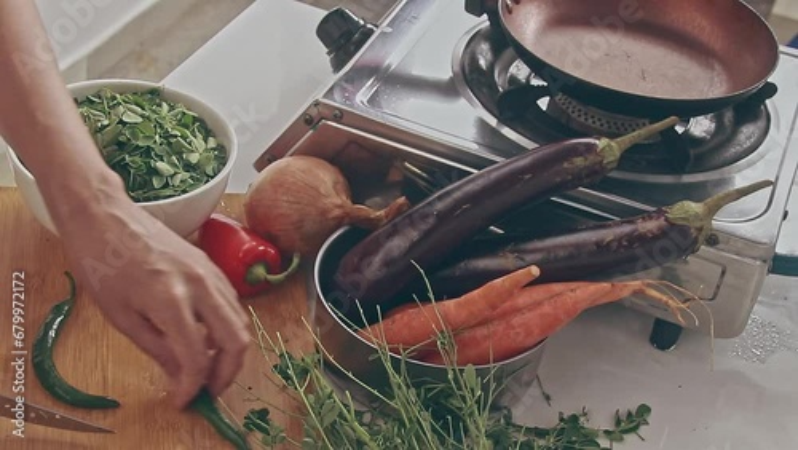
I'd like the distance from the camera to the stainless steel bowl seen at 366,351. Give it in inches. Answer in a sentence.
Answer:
Measured from the camera, the stainless steel bowl seen at 366,351 is 36.2 in away.
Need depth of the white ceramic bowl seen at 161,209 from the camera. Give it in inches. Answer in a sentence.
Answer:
The distance from the camera to the white ceramic bowl seen at 161,209 is 38.4 in.
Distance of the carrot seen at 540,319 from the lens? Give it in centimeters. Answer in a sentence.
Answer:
The z-distance from the camera to the carrot seen at 540,319 is 93.8 cm.
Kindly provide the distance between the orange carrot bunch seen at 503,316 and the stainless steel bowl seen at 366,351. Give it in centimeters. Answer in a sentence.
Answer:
The 3D distance between the orange carrot bunch seen at 503,316 and the stainless steel bowl seen at 366,351 comes to 8.9 cm.
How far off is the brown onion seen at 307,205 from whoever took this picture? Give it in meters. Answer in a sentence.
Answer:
From where the picture was taken, the brown onion seen at 307,205 is about 1.007 m away.
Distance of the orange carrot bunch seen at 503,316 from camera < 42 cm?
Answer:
No
